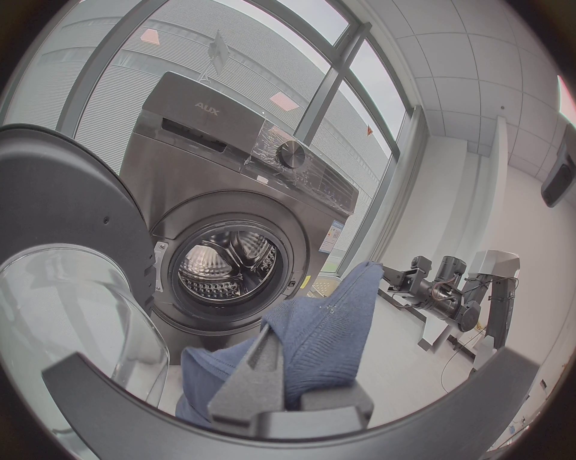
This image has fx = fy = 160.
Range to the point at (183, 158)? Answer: ~22.3 cm.
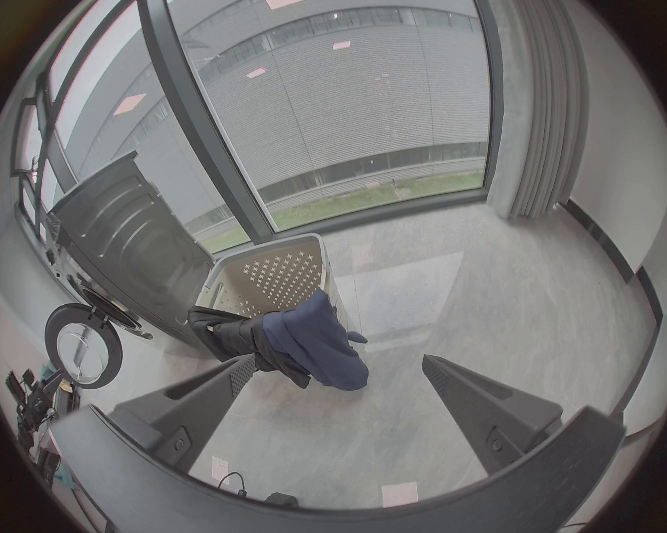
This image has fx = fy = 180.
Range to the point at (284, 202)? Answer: ~99.5 cm.
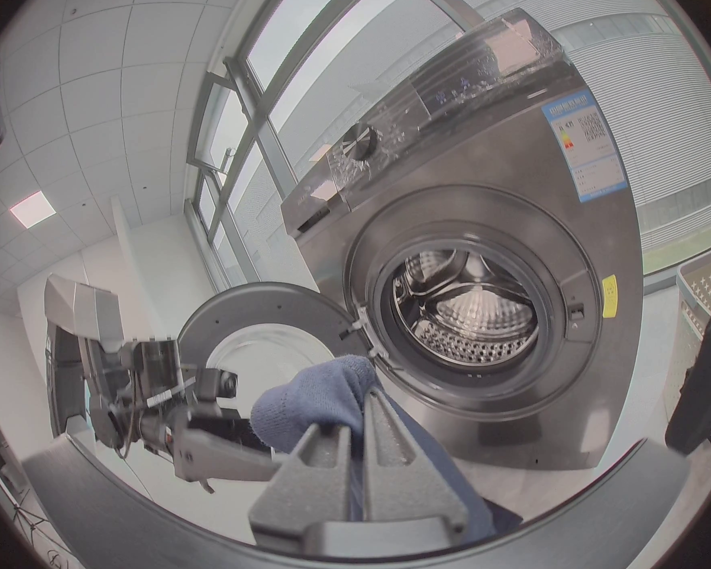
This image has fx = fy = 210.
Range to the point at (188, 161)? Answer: ~210.1 cm.
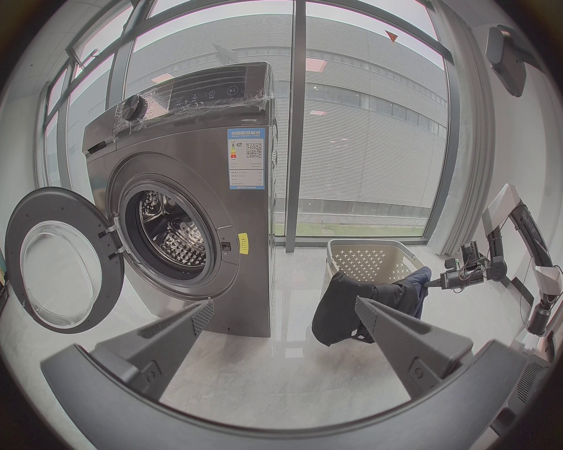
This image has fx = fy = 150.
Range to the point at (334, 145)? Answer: ~94.0 cm.
